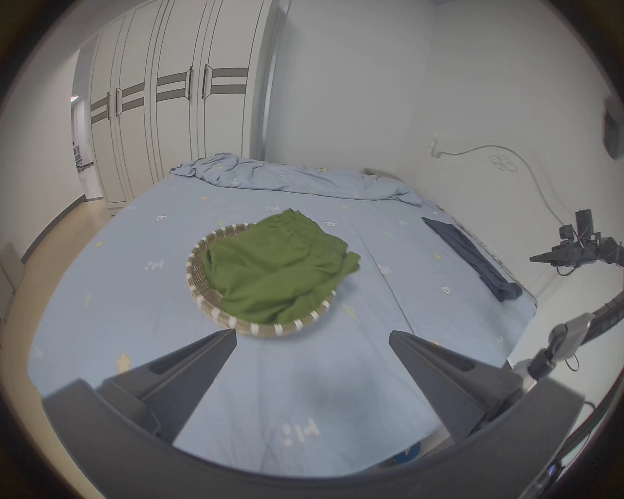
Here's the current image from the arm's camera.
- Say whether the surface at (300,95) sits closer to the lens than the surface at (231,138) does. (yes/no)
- No
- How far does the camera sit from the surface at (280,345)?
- 26.0 centimetres, roughly.
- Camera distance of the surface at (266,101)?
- I'd estimate 120.9 centimetres.
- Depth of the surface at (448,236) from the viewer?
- I'd estimate 75.1 centimetres.
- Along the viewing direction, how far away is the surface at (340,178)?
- Close to 93.9 centimetres.
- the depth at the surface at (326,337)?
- It's about 28.6 centimetres away.
